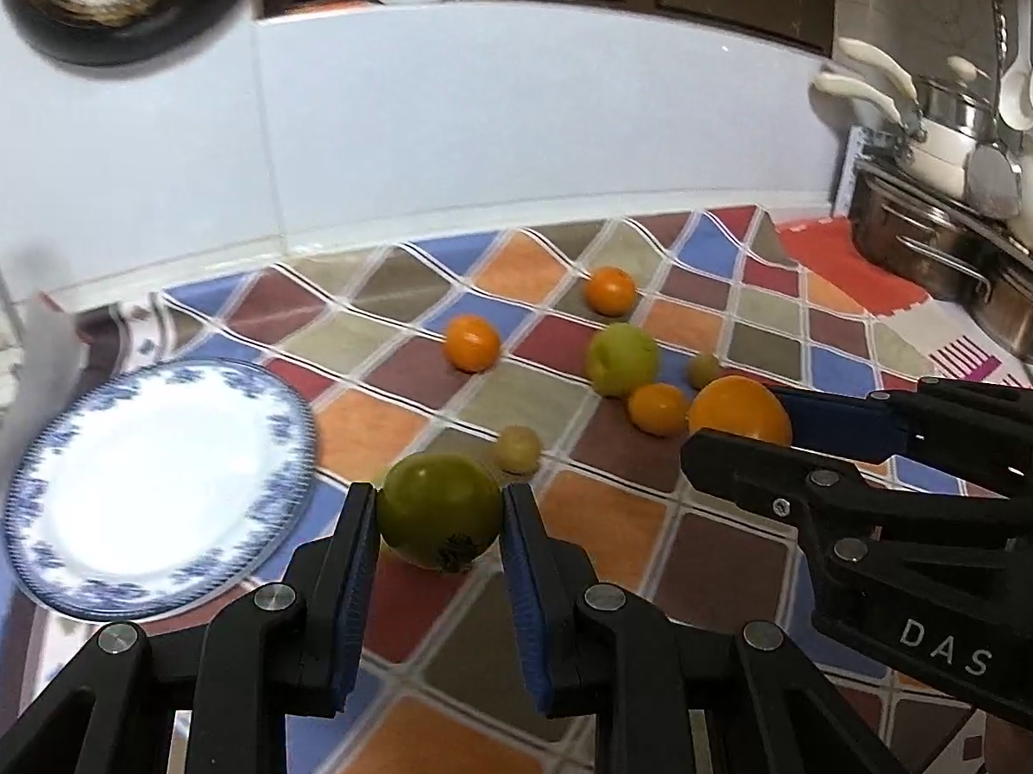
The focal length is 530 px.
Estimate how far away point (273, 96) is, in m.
0.371
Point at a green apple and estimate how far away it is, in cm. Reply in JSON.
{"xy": [624, 355], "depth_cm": 32.0}
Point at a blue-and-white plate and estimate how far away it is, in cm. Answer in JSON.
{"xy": [173, 476], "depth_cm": 29.5}
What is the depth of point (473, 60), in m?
0.397
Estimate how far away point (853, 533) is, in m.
0.083
